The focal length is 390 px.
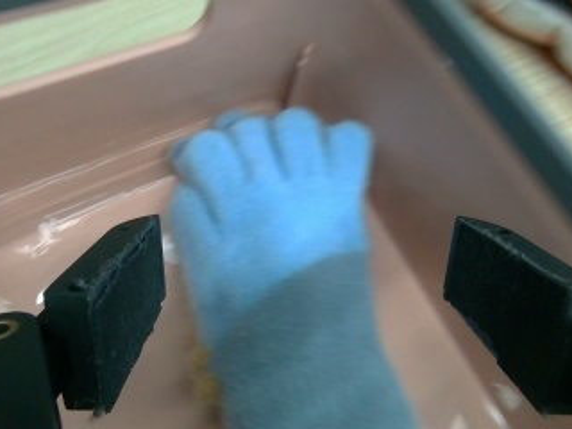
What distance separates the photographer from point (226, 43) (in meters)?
0.147

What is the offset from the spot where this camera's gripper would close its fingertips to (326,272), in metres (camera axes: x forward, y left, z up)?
(0.027, -0.009, -0.013)

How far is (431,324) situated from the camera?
17.2 centimetres

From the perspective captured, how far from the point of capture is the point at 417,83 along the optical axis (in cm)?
13.2

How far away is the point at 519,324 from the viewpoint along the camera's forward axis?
3.03 inches

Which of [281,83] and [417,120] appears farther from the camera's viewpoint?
[281,83]

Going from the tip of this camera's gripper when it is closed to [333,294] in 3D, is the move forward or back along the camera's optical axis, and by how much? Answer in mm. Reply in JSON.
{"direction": "forward", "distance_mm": 23}

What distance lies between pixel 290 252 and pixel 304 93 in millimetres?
83

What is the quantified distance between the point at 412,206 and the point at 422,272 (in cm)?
3.2

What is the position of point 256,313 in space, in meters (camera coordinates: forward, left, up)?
(0.133, 0.010, -0.034)

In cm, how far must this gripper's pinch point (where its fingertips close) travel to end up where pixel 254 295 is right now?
3.5

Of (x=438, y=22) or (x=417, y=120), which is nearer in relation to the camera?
(x=438, y=22)

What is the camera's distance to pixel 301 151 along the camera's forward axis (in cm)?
15.7

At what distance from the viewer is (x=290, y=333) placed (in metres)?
0.128

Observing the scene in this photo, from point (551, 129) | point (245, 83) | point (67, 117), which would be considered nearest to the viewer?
point (551, 129)

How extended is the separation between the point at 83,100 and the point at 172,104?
36 mm

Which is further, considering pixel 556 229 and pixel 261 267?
pixel 261 267

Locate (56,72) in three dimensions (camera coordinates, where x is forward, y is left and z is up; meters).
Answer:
(0.123, 0.075, 0.046)

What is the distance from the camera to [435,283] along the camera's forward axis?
0.554 feet

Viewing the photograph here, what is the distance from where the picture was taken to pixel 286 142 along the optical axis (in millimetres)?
158

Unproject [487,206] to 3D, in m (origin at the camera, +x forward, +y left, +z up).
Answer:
(0.130, -0.066, 0.003)

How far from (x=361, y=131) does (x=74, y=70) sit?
10.8 cm

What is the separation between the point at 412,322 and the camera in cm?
17.1

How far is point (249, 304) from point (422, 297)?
8.4 cm

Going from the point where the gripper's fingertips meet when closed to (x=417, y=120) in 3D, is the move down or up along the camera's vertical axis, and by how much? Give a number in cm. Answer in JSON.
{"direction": "up", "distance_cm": 4.1}

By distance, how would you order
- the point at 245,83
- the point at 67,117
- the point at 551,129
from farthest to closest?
the point at 245,83
the point at 67,117
the point at 551,129

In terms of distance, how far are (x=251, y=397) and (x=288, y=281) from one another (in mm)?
40
